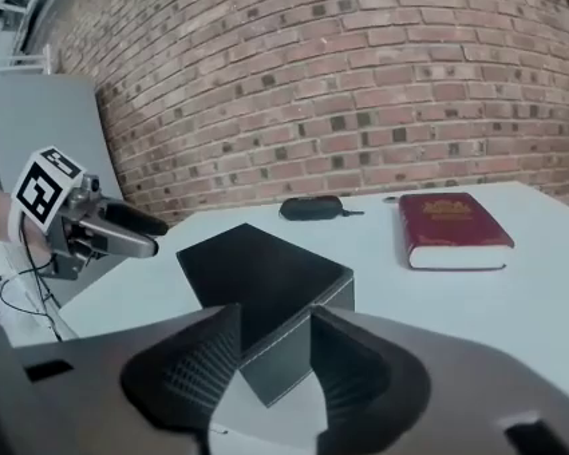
**Question:** From this vantage point, how far off is the spot at (94, 268)?
A. 0.660 metres
B. 0.394 metres
**Answer:** A

**Question:** From this vantage point, how far off is the box at (259, 266)?
A. 0.208 metres
B. 0.119 metres
**Answer:** A

**Question:** From this vantage point, how far off is the spot at (371, 308)?
A. 0.449 metres
B. 0.132 metres
C. 0.072 metres
D. 0.244 metres
**Answer:** D

**Question:** From this vantage point, how far off is the spot at (234, 284)?
A. 0.116 metres
B. 0.189 metres
**Answer:** B

**Question:** From this vantage point, how far off is the spot at (237, 224)?
A. 0.599 metres
B. 1.194 metres
**Answer:** A

**Question:** From this vantage point, how far off is the spot at (304, 27)?
A. 0.221 metres
B. 0.818 metres
C. 0.425 metres
**Answer:** C

